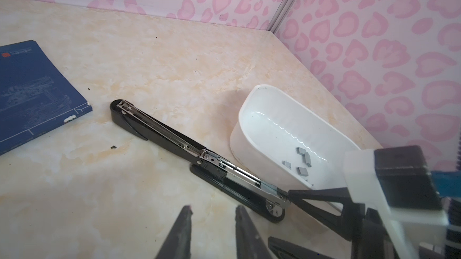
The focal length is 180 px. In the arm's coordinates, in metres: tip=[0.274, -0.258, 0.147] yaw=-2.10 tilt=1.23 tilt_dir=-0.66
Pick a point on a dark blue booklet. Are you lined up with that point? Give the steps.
Dark blue booklet: pixel (23, 100)
Going straight down, the gripper lands at: (164, 253)
Error right in the image ≈ -0.200 m
Error up in the image ≈ 0.137 m
Image right, in the arm's axes = (cos(yaw), sin(yaw)) = (cos(-2.10), sin(-2.10)) = (-0.505, -0.863)
Image up, in the arm's axes = (-sin(yaw), cos(yaw)) = (0.863, -0.505)
Move = error right * image right + error up * image up = -0.200 * (-0.505, -0.863) + 0.137 * (0.863, -0.505) = (0.219, 0.103) m
Target = tip + move = (0.274, -0.258) + (0.219, 0.103) = (0.493, -0.155) m
Distance to move = sqrt(0.219^2 + 0.103^2) = 0.242 m
Lined up (within 0.02 m)? 0.242 >= 0.02, so no
